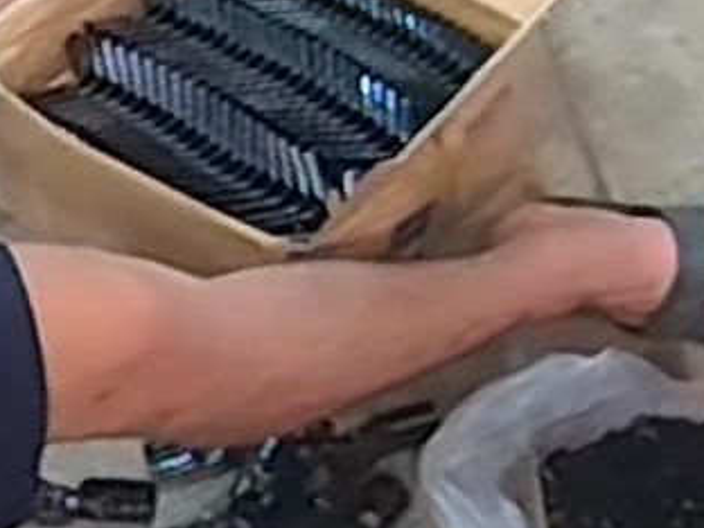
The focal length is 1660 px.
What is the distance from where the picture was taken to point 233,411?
3.032 feet

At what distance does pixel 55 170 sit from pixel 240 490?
0.902ft

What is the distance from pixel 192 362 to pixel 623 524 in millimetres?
315

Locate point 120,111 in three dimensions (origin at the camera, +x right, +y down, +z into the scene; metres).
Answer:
(-0.170, -0.112, 1.223)

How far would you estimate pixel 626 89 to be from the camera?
1370 millimetres

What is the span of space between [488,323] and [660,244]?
0.14 m

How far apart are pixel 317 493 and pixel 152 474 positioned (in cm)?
11.3

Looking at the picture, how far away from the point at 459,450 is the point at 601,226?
0.18 metres

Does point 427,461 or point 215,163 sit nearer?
point 427,461

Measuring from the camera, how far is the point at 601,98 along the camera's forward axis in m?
1.37

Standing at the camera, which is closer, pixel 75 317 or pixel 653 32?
pixel 75 317

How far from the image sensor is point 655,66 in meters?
1.37

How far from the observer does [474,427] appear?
1067 millimetres

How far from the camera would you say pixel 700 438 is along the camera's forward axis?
1.06 metres

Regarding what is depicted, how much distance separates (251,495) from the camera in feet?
3.54

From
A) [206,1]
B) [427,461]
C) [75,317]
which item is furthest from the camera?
[206,1]

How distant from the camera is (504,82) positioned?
119.1cm

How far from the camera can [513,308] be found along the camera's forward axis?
3.570 ft

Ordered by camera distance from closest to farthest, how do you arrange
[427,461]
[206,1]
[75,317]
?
[75,317] < [427,461] < [206,1]

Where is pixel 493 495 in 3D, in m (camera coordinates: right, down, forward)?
(0.089, 0.145, 1.054)

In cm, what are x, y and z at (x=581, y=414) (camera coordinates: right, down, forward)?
(14.3, 9.4, 104.3)

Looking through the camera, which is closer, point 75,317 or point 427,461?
point 75,317

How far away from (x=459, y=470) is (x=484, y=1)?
1.252ft
